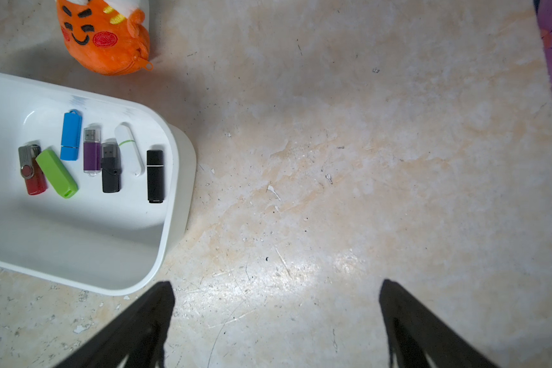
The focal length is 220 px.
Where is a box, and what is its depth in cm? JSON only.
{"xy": [55, 233], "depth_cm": 25.0}
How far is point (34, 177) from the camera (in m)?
0.26
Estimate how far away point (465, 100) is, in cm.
22.7
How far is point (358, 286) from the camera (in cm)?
24.3
